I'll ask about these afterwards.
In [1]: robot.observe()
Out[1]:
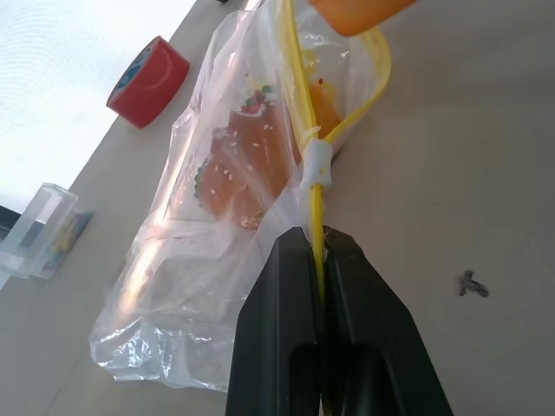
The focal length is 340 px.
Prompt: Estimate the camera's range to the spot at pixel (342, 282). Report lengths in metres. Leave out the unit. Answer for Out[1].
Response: 0.070

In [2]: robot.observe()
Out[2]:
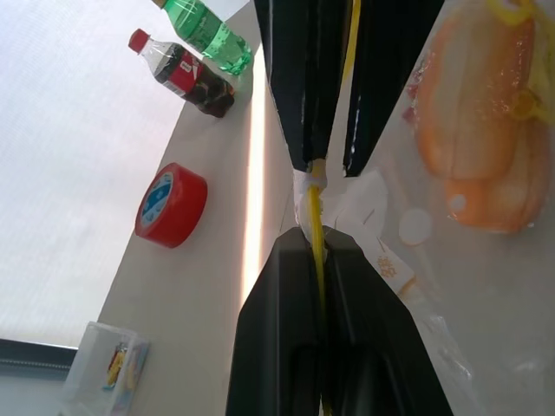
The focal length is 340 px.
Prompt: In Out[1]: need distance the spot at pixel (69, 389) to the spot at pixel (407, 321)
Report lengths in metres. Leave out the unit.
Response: 0.246

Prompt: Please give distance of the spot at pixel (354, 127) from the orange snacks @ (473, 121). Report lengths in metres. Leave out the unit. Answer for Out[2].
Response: 0.100

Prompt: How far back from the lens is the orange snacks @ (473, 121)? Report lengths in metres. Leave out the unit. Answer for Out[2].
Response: 0.147

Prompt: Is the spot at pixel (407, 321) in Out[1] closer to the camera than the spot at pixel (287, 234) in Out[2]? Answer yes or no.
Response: Yes

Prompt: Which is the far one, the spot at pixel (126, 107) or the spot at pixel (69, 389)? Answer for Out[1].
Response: spot at pixel (126, 107)

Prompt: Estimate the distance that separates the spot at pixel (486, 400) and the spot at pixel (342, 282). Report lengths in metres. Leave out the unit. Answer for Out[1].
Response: 0.049

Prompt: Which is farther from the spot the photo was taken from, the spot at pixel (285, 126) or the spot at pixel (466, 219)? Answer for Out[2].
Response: spot at pixel (466, 219)

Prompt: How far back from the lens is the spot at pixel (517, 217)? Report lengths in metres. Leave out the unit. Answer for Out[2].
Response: 0.153

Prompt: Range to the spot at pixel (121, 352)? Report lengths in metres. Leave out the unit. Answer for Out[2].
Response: 0.418

